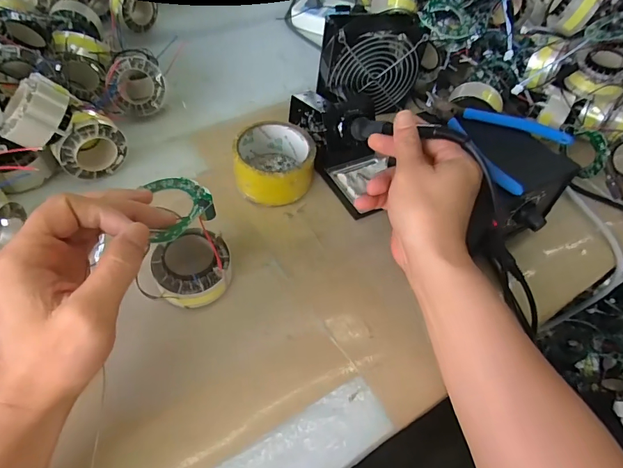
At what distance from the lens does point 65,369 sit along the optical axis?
216 mm

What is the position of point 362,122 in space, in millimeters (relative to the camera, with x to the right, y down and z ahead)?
(52, -114, 411)

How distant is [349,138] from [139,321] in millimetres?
266

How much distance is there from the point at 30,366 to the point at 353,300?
24.7 cm

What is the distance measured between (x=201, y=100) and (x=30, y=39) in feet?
0.646

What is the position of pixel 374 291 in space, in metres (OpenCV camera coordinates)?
(0.059, 0.053, 0.376)

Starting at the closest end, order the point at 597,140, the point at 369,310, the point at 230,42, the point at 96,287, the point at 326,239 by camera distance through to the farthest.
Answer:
1. the point at 96,287
2. the point at 369,310
3. the point at 326,239
4. the point at 597,140
5. the point at 230,42

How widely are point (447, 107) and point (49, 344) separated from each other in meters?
0.387

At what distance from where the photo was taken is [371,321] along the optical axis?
14.27 inches

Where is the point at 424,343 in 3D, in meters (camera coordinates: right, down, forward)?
(0.095, 0.093, 0.341)

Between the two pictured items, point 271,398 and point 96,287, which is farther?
point 271,398

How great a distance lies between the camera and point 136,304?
0.331 m

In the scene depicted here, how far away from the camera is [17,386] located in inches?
8.59

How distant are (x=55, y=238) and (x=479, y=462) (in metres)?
0.330

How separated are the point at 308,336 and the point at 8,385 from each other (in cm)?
21.7

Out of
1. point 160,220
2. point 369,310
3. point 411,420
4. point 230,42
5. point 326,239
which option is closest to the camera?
point 160,220

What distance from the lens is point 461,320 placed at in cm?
29.7

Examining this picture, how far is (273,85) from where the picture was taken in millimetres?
576

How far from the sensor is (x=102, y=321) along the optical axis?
0.217 metres

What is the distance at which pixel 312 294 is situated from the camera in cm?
38.2

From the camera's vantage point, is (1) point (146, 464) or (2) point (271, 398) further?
(2) point (271, 398)

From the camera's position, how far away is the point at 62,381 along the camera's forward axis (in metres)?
0.218
